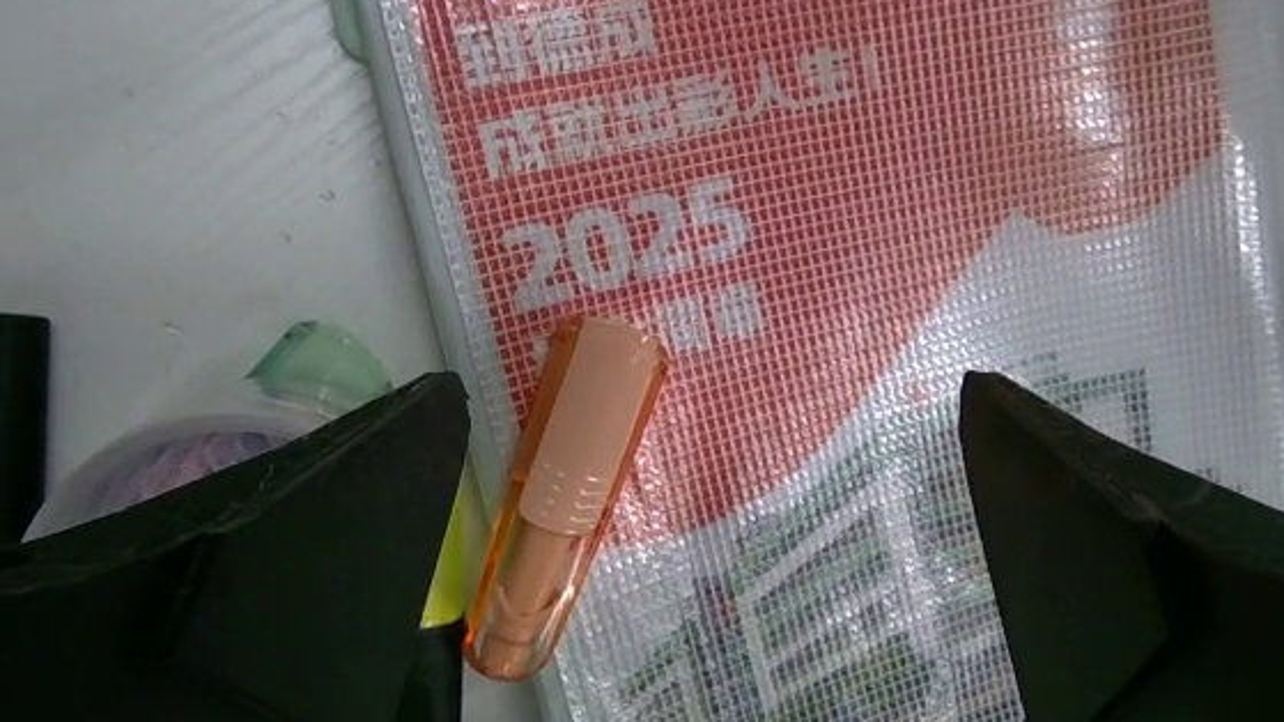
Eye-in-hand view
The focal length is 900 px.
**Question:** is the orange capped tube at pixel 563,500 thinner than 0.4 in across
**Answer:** No

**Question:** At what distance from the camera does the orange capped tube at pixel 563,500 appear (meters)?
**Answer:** The distance between the lens and the orange capped tube at pixel 563,500 is 0.201 m.

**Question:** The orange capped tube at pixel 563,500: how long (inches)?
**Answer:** The estimated length of the orange capped tube at pixel 563,500 is 3.4 in.

